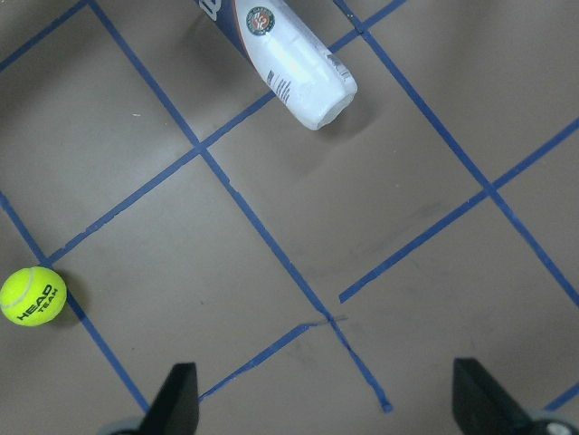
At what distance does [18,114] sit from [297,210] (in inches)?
14.53

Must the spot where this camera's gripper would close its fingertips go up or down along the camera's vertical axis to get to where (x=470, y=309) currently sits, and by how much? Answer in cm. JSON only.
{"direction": "down", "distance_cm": 4.5}

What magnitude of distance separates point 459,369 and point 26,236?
536 millimetres

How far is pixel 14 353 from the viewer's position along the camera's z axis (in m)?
0.510

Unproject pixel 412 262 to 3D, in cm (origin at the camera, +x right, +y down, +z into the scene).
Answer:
(14.0, 5.0, 48.5)

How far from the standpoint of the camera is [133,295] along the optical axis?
1.653ft

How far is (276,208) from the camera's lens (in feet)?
1.631

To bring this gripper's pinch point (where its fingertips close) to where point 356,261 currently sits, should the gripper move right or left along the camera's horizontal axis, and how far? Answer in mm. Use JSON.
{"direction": "right", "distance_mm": 65}

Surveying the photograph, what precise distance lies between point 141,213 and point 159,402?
0.418 m

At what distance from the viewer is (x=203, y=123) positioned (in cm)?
50.7

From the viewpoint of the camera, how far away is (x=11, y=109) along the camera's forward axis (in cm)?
52.3

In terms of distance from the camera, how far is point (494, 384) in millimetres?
124

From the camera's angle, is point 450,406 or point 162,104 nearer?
point 450,406

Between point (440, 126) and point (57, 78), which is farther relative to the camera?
point (57, 78)

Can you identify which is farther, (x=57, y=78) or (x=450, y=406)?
(x=57, y=78)

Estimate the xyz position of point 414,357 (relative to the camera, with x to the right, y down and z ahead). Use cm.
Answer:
(14.2, 15.8, 48.1)

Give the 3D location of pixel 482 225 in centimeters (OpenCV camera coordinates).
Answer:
(22.0, 0.7, 48.1)

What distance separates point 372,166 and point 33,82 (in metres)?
0.433

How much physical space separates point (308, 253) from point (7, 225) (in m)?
0.374

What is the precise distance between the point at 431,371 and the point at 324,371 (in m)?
0.122

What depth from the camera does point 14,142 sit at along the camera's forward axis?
521mm

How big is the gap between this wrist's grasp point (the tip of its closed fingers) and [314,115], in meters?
0.321

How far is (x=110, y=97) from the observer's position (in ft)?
1.691

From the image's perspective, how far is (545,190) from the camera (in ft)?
1.567

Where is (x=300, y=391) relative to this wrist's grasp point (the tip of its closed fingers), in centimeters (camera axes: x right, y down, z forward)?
(0.0, 14.3, 32.7)
